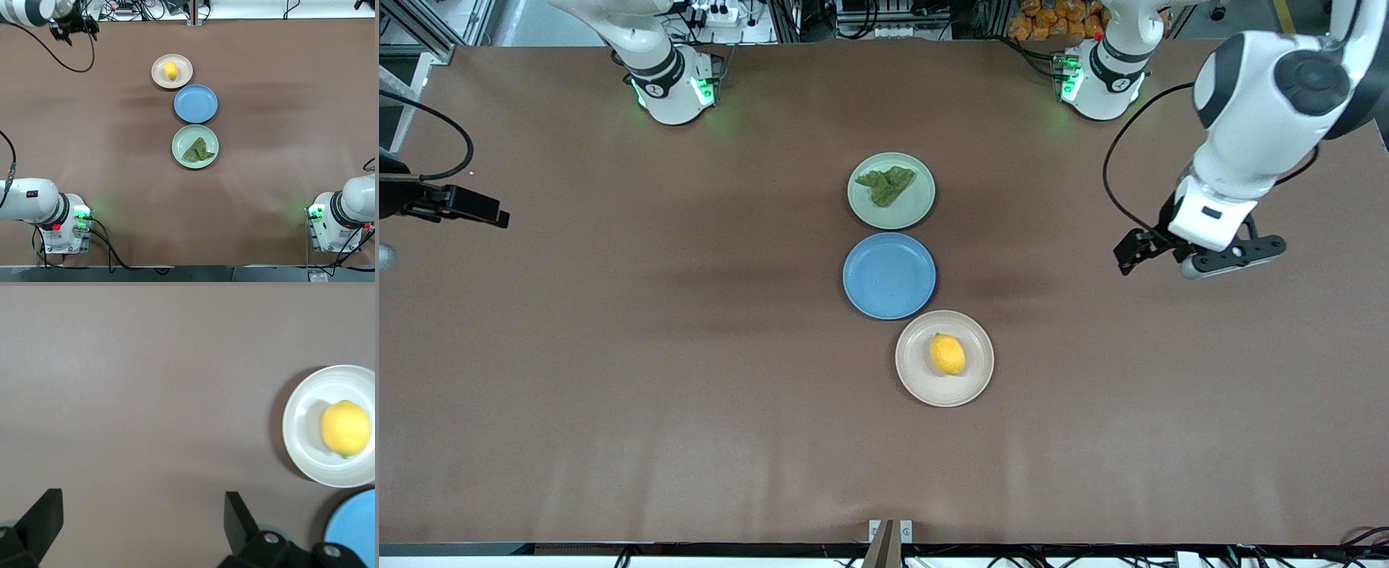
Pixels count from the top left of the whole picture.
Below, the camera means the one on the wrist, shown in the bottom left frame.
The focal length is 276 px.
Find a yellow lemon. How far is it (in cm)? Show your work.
Position in the image: (345, 428)
Endpoints: (331, 449), (360, 406)
Size in the image = sqrt((360 - 331)^2 + (449 - 406)^2) = 52 px
Real size: about 7.7 cm
Distance = focal length * real size / size in the image = 276 * 7.7 / 52 = 40.9 cm
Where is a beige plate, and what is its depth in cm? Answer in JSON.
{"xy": [297, 440], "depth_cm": 45.3}
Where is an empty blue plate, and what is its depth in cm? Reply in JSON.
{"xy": [361, 529], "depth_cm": 45.7}
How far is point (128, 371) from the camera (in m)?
0.457
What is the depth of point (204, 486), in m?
0.461
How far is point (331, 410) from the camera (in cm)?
42.2
